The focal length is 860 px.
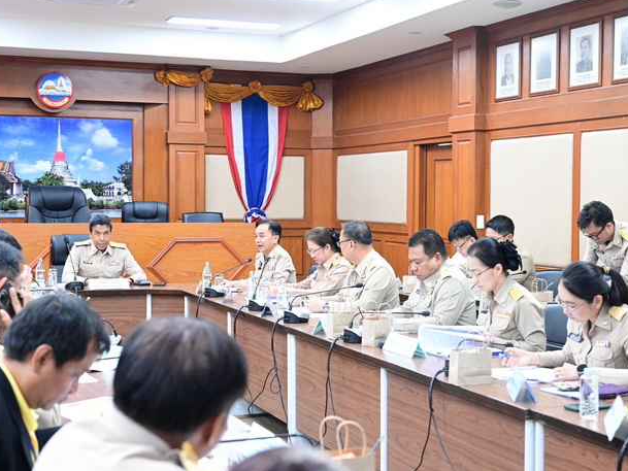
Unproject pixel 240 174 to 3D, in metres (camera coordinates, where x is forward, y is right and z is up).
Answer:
(10.61, -0.90, 0.75)

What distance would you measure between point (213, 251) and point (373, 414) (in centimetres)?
457

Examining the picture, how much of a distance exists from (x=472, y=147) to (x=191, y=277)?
285 centimetres

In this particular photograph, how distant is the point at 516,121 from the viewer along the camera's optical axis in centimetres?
756

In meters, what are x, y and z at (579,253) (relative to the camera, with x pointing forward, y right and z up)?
(6.90, 2.12, -0.14)

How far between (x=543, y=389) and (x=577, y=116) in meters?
4.39

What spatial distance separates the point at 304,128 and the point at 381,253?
80.9 inches

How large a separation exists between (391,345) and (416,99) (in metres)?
5.85

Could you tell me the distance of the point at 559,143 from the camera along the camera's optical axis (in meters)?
7.11

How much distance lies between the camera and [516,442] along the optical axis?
9.04 feet

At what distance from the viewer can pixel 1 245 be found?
225 cm

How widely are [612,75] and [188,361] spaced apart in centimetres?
609

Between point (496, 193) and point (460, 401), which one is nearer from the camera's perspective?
point (460, 401)

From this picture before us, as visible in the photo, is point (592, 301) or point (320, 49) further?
point (320, 49)

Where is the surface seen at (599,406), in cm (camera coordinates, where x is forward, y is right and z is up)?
(264, 88, -53)

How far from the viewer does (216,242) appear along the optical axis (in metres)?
8.05

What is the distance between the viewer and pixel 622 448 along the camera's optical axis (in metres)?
2.28

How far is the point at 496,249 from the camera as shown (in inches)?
153

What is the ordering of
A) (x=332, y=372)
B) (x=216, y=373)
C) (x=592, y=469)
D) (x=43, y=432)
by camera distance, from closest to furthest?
(x=216, y=373), (x=43, y=432), (x=592, y=469), (x=332, y=372)

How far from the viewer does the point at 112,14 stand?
8709 mm

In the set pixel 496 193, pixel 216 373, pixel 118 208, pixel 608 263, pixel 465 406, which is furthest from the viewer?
pixel 118 208

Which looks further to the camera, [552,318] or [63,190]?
[63,190]

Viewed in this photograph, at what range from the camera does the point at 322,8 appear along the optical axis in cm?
836
